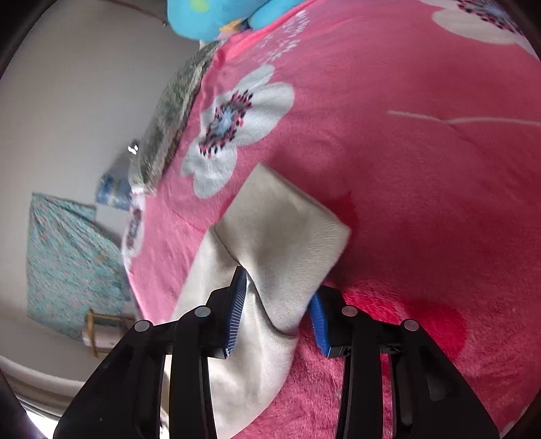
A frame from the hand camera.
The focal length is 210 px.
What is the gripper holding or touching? The gripper has a pale cream-coloured cloth between its fingers.
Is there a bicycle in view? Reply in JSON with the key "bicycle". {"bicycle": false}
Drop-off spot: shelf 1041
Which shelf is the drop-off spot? The drop-off spot is shelf 1041.
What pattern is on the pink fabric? Large white flowers with dark centres
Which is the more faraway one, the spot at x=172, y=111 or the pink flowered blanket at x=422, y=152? the spot at x=172, y=111
